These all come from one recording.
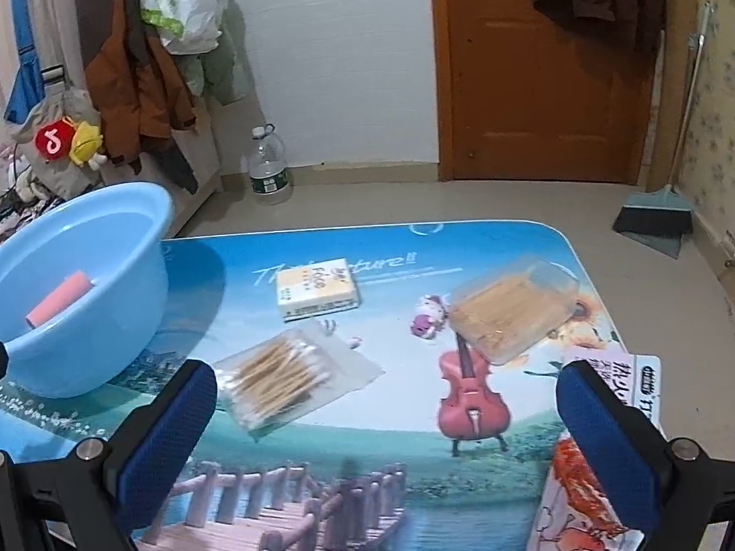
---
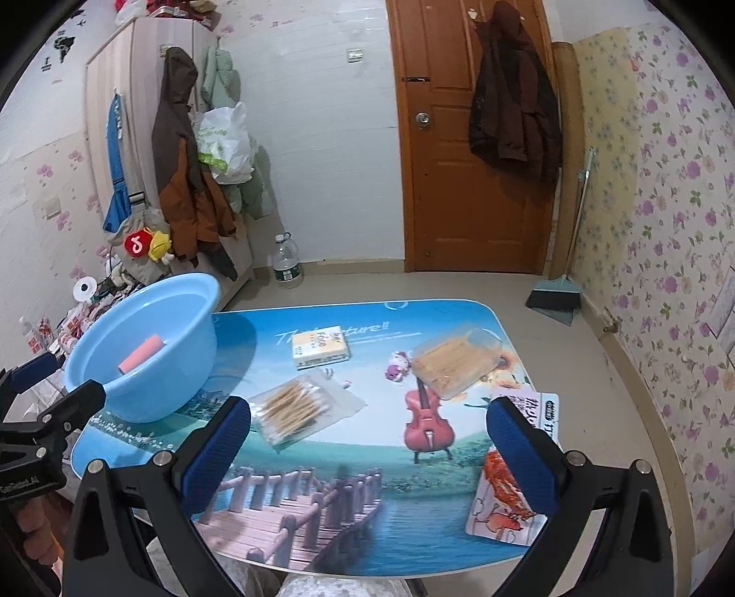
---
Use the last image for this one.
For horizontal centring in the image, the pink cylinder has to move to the right.
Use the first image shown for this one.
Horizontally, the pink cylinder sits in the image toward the left.
